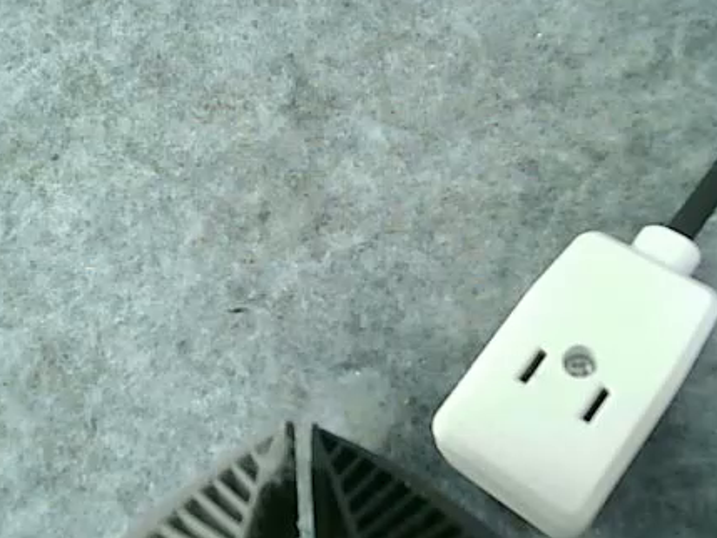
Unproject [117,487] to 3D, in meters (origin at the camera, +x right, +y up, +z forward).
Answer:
(-0.052, -0.047, 0.162)

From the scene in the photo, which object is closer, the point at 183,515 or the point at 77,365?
the point at 183,515

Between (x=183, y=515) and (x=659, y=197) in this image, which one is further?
(x=659, y=197)

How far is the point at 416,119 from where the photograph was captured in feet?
0.558

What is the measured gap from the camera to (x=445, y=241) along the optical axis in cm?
16.0

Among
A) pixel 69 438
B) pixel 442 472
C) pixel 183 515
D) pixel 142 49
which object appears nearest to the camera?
pixel 183 515

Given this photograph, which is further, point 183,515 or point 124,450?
point 124,450

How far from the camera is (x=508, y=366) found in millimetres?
127

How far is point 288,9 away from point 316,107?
0.028 meters

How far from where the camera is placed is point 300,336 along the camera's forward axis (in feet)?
0.530

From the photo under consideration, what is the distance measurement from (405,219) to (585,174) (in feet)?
0.126

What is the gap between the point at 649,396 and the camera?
4.74 inches

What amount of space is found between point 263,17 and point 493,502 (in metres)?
0.125

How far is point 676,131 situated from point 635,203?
1.7cm

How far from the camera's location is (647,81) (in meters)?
0.160

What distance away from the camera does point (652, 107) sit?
6.20 inches

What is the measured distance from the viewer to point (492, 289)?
0.506 feet

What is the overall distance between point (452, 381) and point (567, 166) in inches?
2.01

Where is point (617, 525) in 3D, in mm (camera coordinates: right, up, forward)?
(47, -47, 135)

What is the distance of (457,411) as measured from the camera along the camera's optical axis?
0.416 ft

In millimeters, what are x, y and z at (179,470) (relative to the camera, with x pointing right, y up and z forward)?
(-38, -43, 160)

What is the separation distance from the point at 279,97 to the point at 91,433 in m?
0.088

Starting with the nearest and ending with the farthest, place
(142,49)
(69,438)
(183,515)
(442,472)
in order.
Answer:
(183,515) < (442,472) < (69,438) < (142,49)
